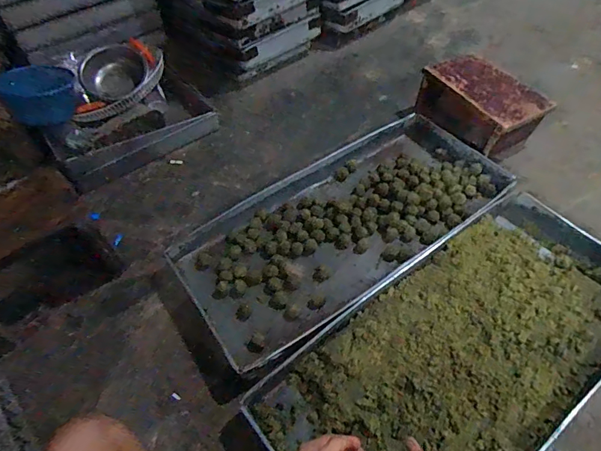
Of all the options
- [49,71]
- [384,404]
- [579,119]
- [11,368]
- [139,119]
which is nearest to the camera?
[384,404]

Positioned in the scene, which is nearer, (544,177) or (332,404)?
(332,404)

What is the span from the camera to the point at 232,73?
1.30m

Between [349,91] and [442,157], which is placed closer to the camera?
[442,157]

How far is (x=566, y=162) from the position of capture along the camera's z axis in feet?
3.66

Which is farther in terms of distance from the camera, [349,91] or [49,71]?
[349,91]

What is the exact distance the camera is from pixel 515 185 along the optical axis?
3.198 feet

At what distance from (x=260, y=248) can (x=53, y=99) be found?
657mm

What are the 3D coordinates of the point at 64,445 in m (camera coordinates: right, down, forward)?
(-0.315, 0.292, 0.538)

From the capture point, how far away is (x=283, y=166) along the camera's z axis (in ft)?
3.75

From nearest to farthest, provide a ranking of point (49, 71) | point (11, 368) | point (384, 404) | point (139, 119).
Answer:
point (384, 404) < point (11, 368) < point (49, 71) < point (139, 119)

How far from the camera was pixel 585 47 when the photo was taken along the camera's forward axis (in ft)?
4.74

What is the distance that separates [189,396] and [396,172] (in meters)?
0.73

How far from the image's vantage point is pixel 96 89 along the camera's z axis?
1.13m

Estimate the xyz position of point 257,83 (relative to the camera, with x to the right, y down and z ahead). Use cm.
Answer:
(-14.4, -47.3, 135.1)

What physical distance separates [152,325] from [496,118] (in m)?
0.96

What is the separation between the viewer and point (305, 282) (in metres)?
0.90

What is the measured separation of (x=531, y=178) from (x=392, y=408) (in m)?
0.74

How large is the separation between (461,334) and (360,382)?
0.747 ft

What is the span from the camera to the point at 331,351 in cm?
76.0

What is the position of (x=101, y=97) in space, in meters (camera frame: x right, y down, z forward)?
(-0.571, -0.368, 1.158)

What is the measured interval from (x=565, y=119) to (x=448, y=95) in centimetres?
40.7

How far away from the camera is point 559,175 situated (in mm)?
1080
